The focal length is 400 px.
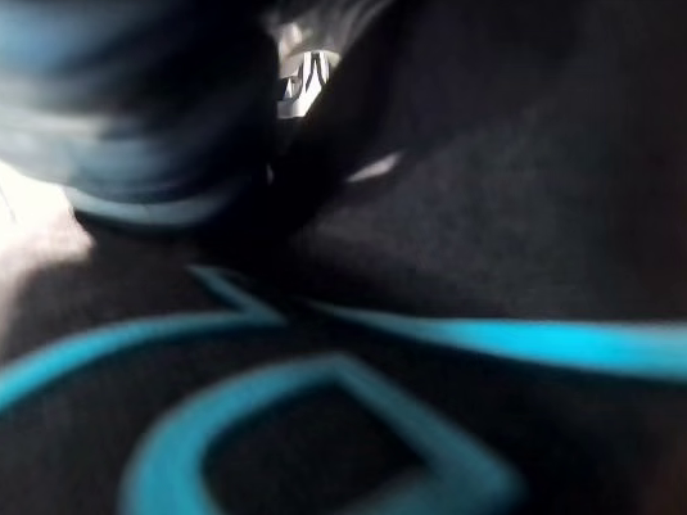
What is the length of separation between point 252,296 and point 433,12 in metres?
0.06

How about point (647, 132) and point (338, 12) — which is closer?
point (647, 132)

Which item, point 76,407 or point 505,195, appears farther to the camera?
point 76,407

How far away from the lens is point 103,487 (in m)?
0.08

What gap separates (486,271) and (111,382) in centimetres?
7.9

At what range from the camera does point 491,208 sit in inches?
2.49

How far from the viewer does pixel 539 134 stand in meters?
0.06

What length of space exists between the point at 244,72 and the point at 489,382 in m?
0.06

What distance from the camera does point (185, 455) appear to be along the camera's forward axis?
48 mm

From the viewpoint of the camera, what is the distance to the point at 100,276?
0.217ft

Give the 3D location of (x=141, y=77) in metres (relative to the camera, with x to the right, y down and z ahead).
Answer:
(-0.030, -0.027, 0.060)

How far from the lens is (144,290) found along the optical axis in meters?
0.07

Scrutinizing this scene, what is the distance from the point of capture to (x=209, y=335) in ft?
0.23

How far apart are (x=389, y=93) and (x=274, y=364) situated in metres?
0.05

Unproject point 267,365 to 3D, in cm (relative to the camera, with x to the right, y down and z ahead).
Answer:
(-1.2, 1.7, 6.1)

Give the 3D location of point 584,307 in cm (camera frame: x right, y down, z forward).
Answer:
(3.0, 0.6, 5.3)

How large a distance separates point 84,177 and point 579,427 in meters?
0.09

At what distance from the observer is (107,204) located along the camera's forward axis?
8.1 cm

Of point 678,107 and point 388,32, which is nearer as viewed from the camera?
point 678,107

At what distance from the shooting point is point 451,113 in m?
0.07
